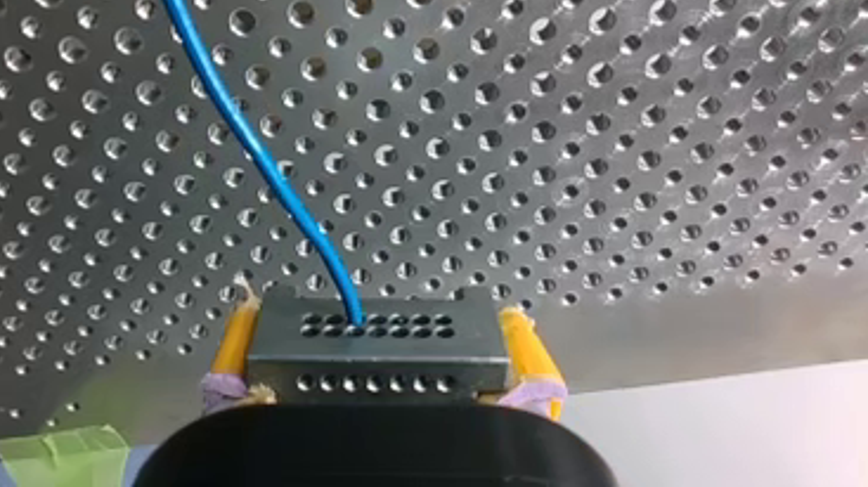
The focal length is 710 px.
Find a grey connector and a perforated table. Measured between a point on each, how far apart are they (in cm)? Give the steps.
Grey connector: at (374, 367), depth ≈ 11.0 cm
Perforated table: at (632, 121), depth ≈ 26.7 cm
Gap across the image ≈ 11.5 cm
Depth gap = 26.7 − 11.0 = 15.7 cm
Total distance = √(gap across the image² + depth gap²) = √(11.5² + 15.7²) = 19.5 cm
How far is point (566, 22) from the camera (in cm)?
24.3
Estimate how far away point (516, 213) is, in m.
0.292
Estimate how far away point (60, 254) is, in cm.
30.1
